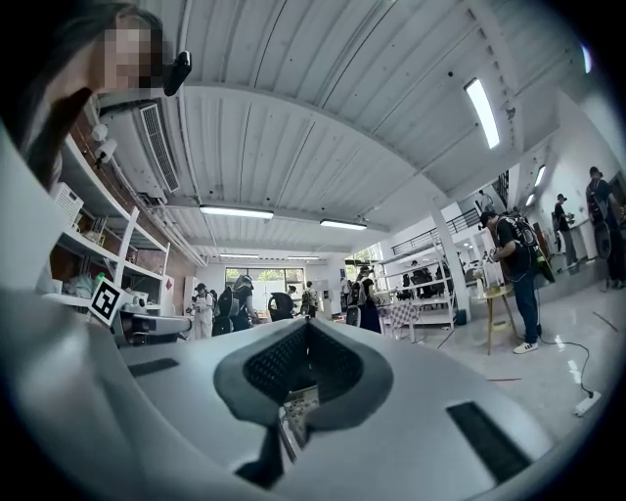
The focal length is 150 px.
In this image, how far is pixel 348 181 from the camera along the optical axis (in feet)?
7.648

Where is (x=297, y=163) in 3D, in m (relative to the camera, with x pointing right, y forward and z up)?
(-0.207, 1.931, 1.183)

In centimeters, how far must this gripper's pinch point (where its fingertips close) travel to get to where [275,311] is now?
111.2

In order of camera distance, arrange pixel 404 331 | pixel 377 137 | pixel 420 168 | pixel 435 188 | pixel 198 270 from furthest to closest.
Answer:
pixel 198 270
pixel 404 331
pixel 435 188
pixel 420 168
pixel 377 137

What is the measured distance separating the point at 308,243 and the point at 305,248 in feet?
0.642

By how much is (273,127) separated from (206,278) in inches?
196.54

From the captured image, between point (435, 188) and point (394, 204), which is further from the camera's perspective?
point (394, 204)

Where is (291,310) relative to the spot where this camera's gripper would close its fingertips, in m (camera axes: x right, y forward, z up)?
(-0.150, 0.969, -0.434)

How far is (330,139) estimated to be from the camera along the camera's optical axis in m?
1.597

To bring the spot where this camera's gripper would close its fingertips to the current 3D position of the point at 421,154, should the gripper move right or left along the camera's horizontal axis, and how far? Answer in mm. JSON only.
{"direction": "right", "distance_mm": 1656}

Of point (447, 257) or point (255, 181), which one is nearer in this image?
point (255, 181)

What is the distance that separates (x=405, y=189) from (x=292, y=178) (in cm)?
213.8

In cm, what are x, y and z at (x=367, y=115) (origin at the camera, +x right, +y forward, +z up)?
(61.9, 128.6, 148.3)

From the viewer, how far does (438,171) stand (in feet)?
6.608

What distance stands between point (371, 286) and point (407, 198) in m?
2.094

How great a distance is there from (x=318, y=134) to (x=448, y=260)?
3468 mm

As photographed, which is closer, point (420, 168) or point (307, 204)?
point (420, 168)

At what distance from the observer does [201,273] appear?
4382 mm

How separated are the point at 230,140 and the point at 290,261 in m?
4.085

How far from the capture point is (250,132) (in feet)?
4.560

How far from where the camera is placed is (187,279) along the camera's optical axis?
3.687 metres

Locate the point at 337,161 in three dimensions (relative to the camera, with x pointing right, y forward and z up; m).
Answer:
(0.367, 1.943, 1.230)

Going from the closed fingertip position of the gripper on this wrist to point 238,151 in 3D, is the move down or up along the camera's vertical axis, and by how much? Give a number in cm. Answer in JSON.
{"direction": "up", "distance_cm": 129.4}

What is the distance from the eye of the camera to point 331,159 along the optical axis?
1.902 meters

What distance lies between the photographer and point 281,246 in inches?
179.65

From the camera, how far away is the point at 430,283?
8.420ft

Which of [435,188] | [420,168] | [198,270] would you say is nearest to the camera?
[420,168]
